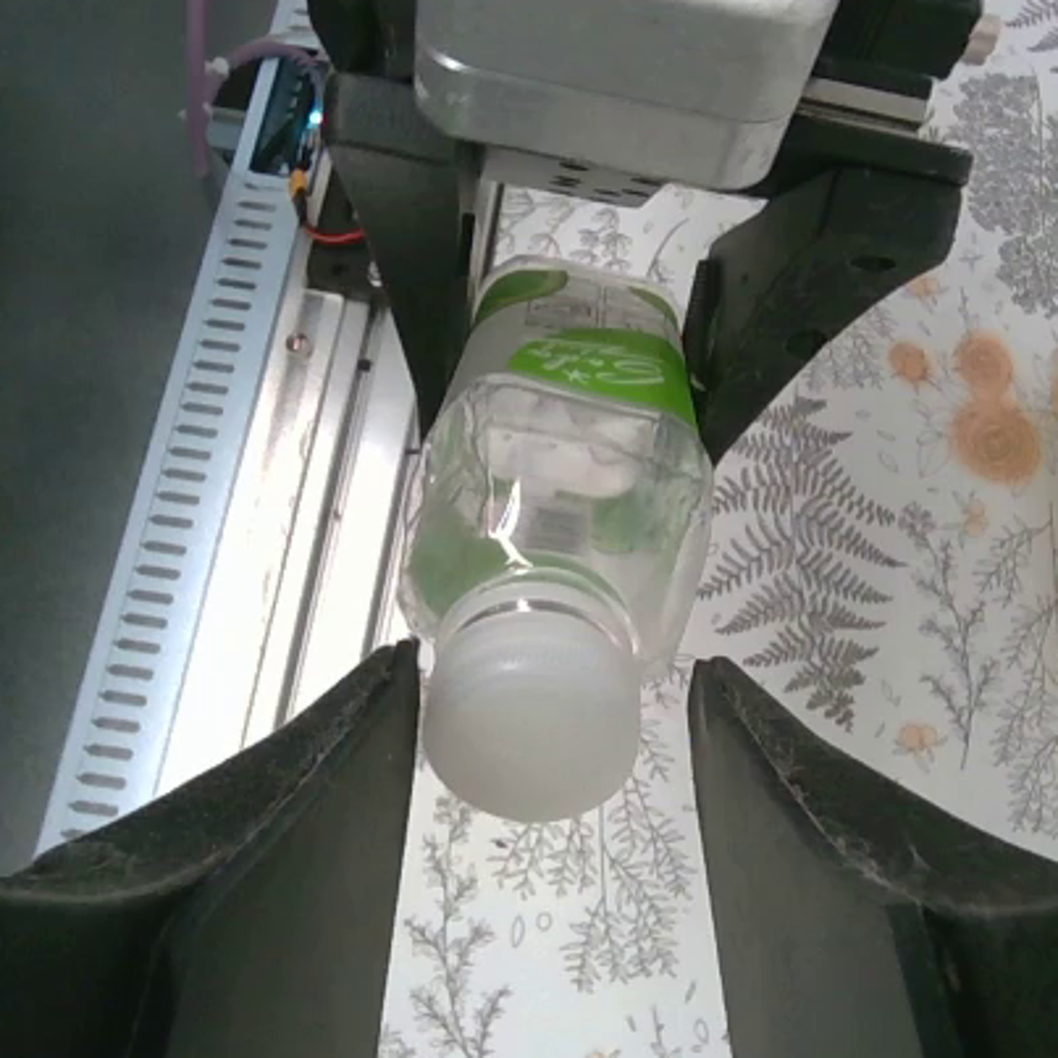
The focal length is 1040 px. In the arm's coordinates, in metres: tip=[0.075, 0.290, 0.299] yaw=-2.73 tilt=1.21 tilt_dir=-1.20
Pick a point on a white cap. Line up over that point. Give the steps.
White cap: at (534, 704)
Spot straight below the gripper: (552, 677)
Offset right in the image ≈ -0.003 m
Offset up in the image ≈ -0.004 m
Image right, in the arm's axes = (cos(yaw), sin(yaw)) = (cos(-2.73), sin(-2.73)) = (-0.916, -0.400)
Image up, in the arm's axes = (-sin(yaw), cos(yaw)) = (0.400, -0.916)
Move = offset right × image right + offset up × image up = -0.003 × (-0.916, -0.400) + (-0.004) × (0.400, -0.916) = (0.001, 0.005) m
New position = tip + move = (0.075, 0.290) + (0.001, 0.005) = (0.076, 0.295) m
Distance to move = √(0.001² + 0.005²) = 0.005 m
Lined up before the move (within 0.02 m)? 0.005 < 0.02, so yes
